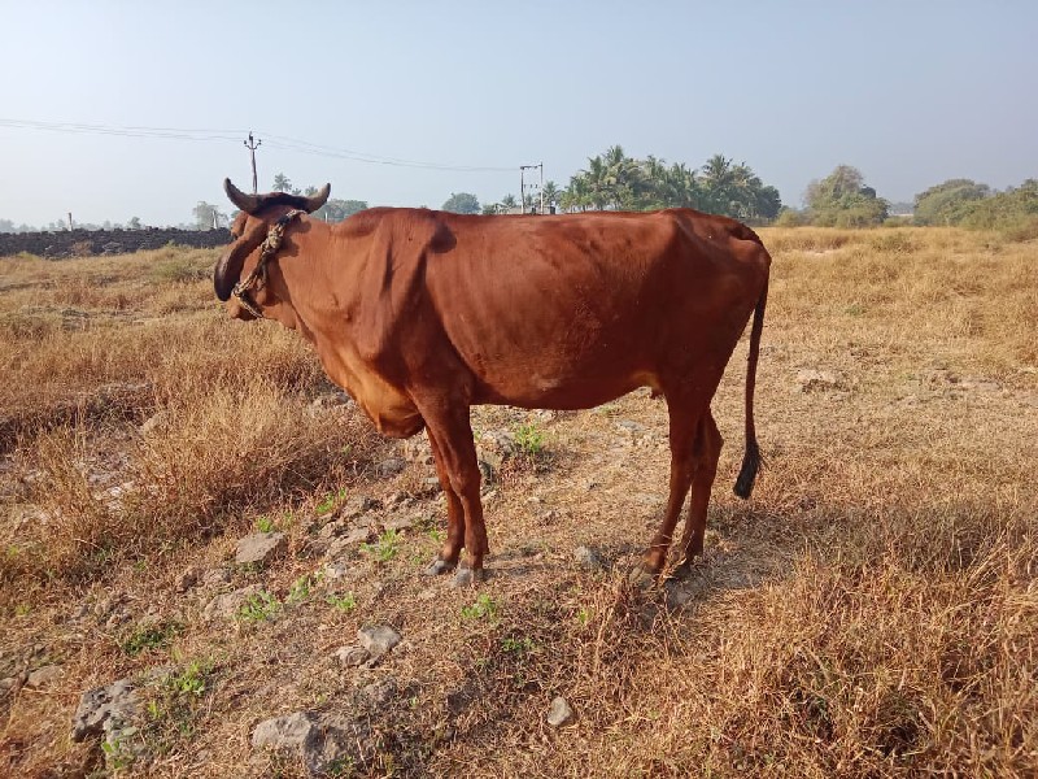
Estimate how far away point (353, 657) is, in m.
2.990
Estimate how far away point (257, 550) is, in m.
4.172
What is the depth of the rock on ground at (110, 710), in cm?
282.6
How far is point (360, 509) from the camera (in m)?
4.703
